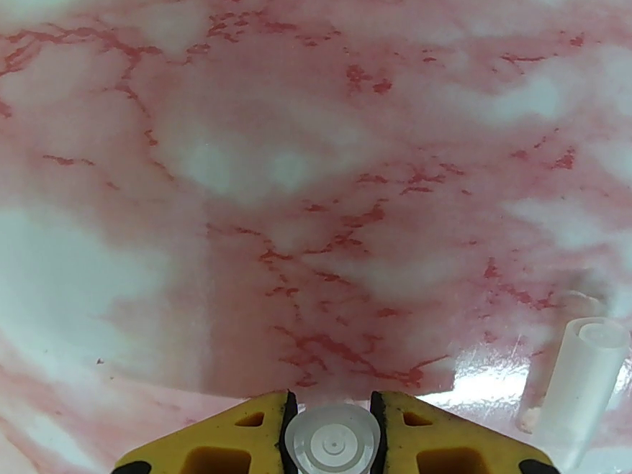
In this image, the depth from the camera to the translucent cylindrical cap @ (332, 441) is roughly seven centimetres.
